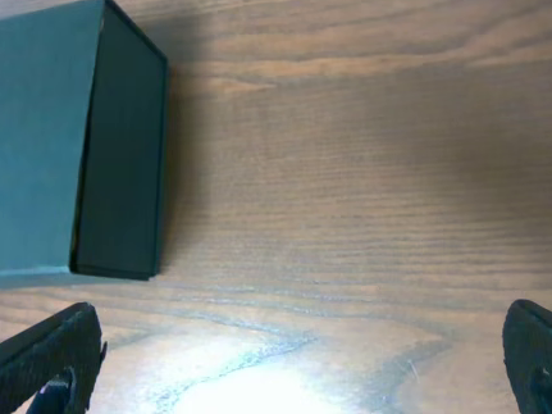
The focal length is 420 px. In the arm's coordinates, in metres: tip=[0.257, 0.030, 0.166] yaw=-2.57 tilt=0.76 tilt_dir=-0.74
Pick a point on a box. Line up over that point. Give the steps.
Box: at (27, 92)
Spot straight below the gripper: (363, 320)
Gap right in the picture ≈ -0.195 m
Gap up in the picture ≈ 0.134 m
Picture right, in the arm's axes = (cos(yaw), sin(yaw)) = (cos(-2.57), sin(-2.57)) = (-0.841, -0.541)
Picture up, in the arm's axes = (-sin(yaw), cos(yaw)) = (0.541, -0.841)
Move = gap right × picture right + gap up × picture up = -0.195 × (-0.841, -0.541) + 0.134 × (0.541, -0.841) = (0.236, -0.007) m
Goal = tip + move = (0.257, 0.030) + (0.236, -0.007) = (0.493, 0.023) m
Length of the move = √(0.236² + (-0.007)²) = 0.236 m
Lined up before the move (within 0.02 m)? 0.236 ≥ 0.02, so no
